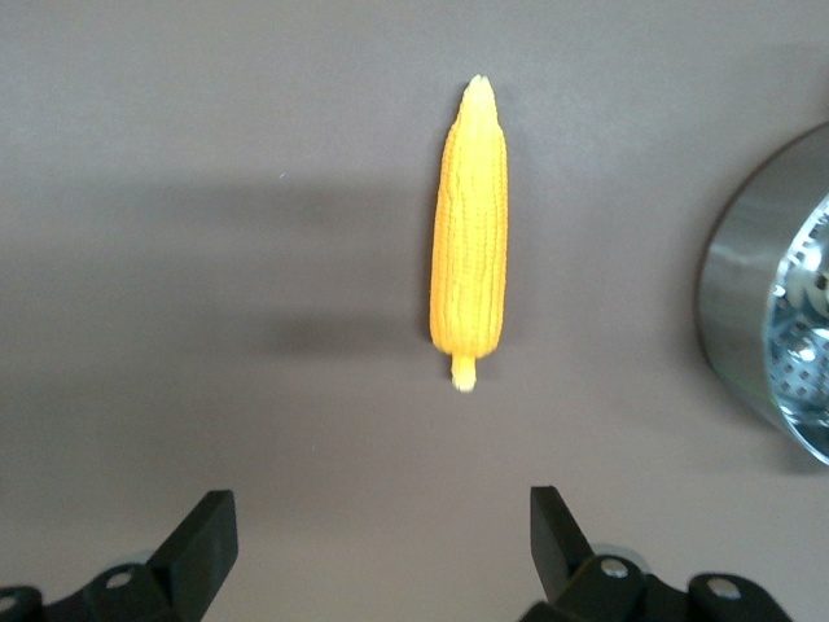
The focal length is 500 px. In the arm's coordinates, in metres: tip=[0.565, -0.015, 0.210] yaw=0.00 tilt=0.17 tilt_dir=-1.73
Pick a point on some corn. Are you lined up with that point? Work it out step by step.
Corn: at (470, 219)
Going straight down, the gripper lands at: (407, 313)
Offset right in the picture ≈ 0.041 m
Offset up in the picture ≈ 0.071 m
Picture right, in the arm's axes = (cos(yaw), sin(yaw)) = (cos(0.00), sin(0.00)) = (1.000, 0.000)
Picture up, in the arm's axes = (-sin(yaw), cos(yaw)) = (0.000, 1.000)
Move = offset right × picture right + offset up × picture up = 0.041 × (1.000, 0.000) + 0.071 × (0.000, 1.000) = (0.041, 0.071) m
Target = tip + move = (0.565, -0.015) + (0.041, 0.071) = (0.606, 0.056) m
Length of the move = √(0.041² + 0.071²) = 0.082 m
Lined up (within 0.02 m)? 0.082 ≥ 0.02, so no
